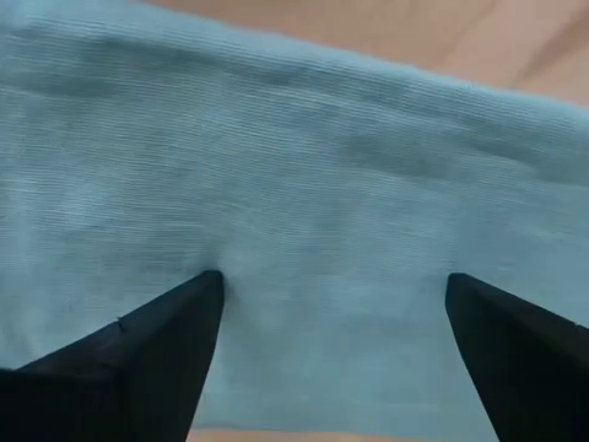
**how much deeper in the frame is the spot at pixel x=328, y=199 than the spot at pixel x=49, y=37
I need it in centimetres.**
From the camera, the spot at pixel x=328, y=199 is more distant than the spot at pixel x=49, y=37 by 2.3 centimeters.

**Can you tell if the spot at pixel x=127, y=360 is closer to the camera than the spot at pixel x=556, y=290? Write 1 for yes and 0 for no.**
1

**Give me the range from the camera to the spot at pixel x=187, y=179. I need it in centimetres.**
Seen from the camera, the spot at pixel x=187, y=179 lies at a depth of 10.1 centimeters.

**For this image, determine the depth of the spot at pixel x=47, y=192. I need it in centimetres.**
The spot at pixel x=47, y=192 lies at roughly 9.9 centimeters from the camera.

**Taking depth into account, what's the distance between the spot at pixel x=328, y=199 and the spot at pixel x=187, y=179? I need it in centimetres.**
Measured in 3D, the distance from the spot at pixel x=328, y=199 to the spot at pixel x=187, y=179 is 3.7 centimeters.

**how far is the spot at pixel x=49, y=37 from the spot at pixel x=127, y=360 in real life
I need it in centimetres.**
Measured point to point, the spot at pixel x=127, y=360 and the spot at pixel x=49, y=37 are 6.8 centimeters apart.

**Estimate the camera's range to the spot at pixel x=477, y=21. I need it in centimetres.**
The photo places the spot at pixel x=477, y=21 at a depth of 8.9 centimeters.

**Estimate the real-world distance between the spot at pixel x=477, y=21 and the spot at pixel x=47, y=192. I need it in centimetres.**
The vector from the spot at pixel x=477, y=21 to the spot at pixel x=47, y=192 has a length of 11.0 centimeters.

